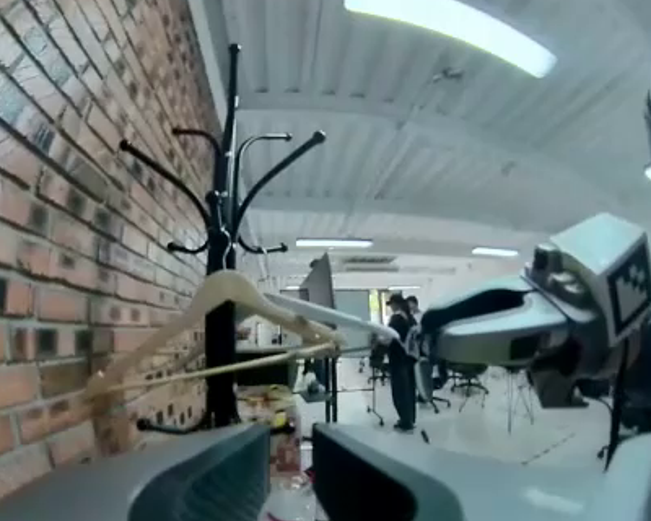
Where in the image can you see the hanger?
(233, 297)

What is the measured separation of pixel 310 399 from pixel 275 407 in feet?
3.29

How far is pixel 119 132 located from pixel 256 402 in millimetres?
1194

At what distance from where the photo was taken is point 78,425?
22.7 cm

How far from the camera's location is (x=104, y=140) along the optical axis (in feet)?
1.21

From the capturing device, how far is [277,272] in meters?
4.29

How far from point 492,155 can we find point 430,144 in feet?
2.76

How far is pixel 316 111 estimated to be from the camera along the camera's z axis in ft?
6.45

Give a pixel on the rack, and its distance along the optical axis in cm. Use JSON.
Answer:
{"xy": [233, 173], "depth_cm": 46.9}

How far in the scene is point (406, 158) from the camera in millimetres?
2784

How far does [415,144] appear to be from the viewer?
252.6 cm

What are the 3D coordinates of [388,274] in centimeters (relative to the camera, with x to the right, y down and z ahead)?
(116.2, 23.8, 456.4)

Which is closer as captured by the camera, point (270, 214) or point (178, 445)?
point (178, 445)

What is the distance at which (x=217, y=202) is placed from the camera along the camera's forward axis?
1.393 ft

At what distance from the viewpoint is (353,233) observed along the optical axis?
14.287 ft

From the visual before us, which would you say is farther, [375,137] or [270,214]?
[270,214]

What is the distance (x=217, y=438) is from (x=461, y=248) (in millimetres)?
5279

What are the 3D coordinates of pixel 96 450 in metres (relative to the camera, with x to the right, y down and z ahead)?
(-0.421, 0.340, 0.247)

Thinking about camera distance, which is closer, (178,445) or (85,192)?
(178,445)
